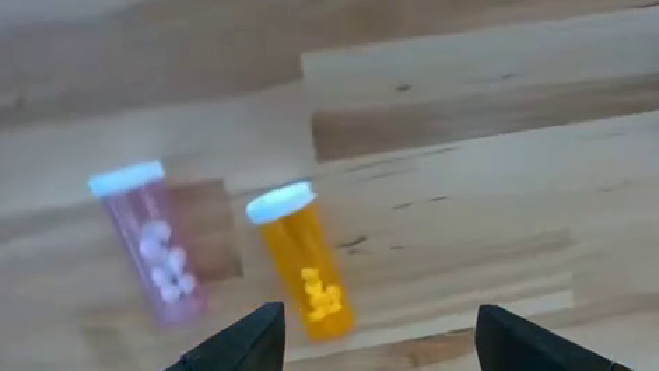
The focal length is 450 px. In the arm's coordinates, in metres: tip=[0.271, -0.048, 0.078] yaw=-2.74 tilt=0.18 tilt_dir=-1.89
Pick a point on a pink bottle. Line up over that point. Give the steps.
Pink bottle: at (153, 249)
Going straight down, the gripper lands at: (344, 242)
Gap right in the image ≈ -0.082 m
Gap up in the image ≈ 0.001 m
Image right, in the arm's axes = (cos(yaw), sin(yaw)) = (cos(-2.74), sin(-2.74)) = (-0.920, -0.391)
Image up, in the arm's axes = (-sin(yaw), cos(yaw)) = (0.391, -0.920)
Move = gap right · image right + gap up · image up = -0.082 · (-0.920, -0.391) + 0.001 · (0.391, -0.920) = (0.076, 0.031) m
Goal = tip + move = (0.271, -0.048) + (0.076, 0.031) = (0.347, -0.017) m
Distance to move = √(0.076² + 0.031²) = 0.082 m
Lined up before moving (within 0.02 m)? 0.082 ≥ 0.02, so no
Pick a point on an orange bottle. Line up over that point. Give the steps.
Orange bottle: at (304, 261)
Going straight down, the gripper lands at: (344, 242)
Gap right in the image ≈ -0.019 m
Gap up in the image ≈ -0.005 m
Image right, in the arm's axes = (cos(yaw), sin(yaw)) = (cos(-2.74), sin(-2.74)) = (-0.920, -0.391)
Image up, in the arm's axes = (-sin(yaw), cos(yaw)) = (0.391, -0.920)
Move = gap right · image right + gap up · image up = -0.019 · (-0.920, -0.391) + (-0.005) · (0.391, -0.920) = (0.016, 0.012) m
Goal = tip + move = (0.271, -0.048) + (0.016, 0.012) = (0.287, -0.036) m
Distance to move = √(0.016² + 0.012²) = 0.02000 m
Lined up before moving (within 0.02 m)? 0.02000 ≥ 0.02, so no
